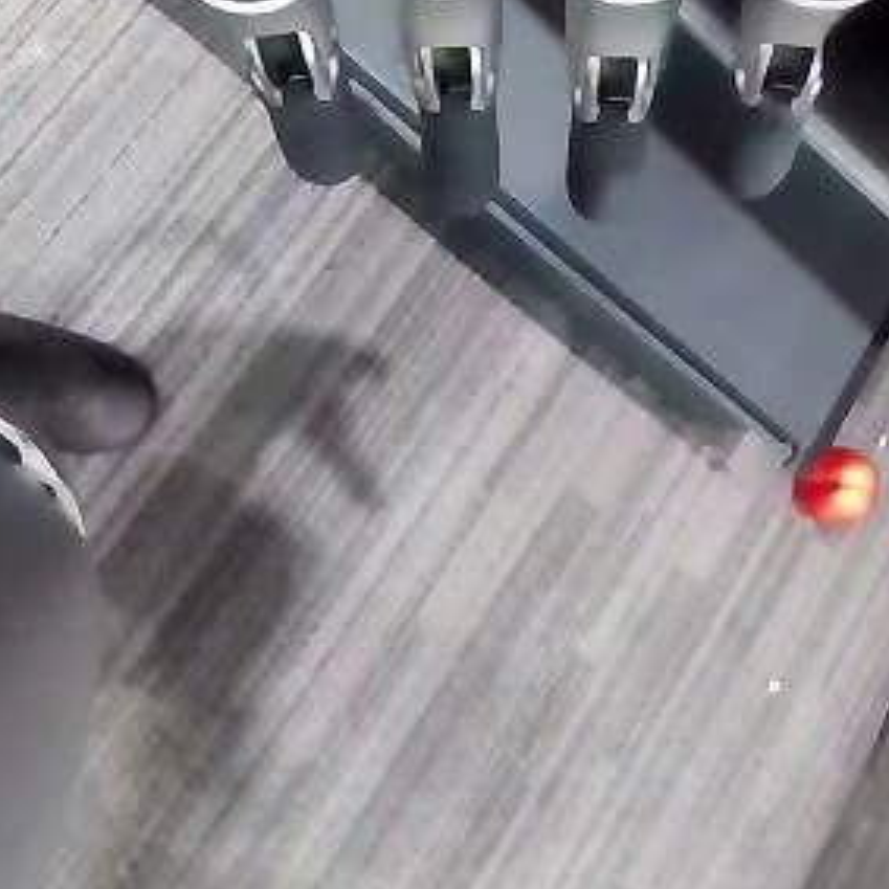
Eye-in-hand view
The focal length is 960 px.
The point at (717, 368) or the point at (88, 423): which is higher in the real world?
It's the point at (717, 368).
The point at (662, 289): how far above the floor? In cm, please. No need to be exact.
It's 14cm up.
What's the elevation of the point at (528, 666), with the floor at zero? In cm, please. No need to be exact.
Its height is 0cm.
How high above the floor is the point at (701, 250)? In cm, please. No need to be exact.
Its height is 14cm.
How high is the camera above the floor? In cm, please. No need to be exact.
It's 60cm up.
